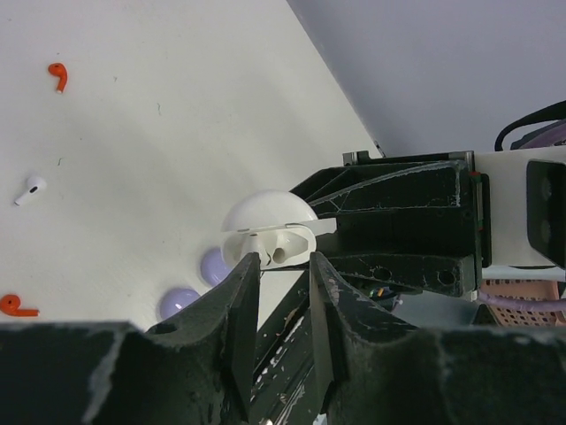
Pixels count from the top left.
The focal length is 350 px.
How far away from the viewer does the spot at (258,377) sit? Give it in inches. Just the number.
17.7
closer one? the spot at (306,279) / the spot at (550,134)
spot at (550,134)
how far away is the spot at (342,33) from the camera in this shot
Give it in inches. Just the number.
27.5
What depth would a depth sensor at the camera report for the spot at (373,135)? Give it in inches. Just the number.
31.5
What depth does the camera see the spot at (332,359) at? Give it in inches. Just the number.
2.6
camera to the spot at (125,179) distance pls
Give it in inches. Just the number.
15.7
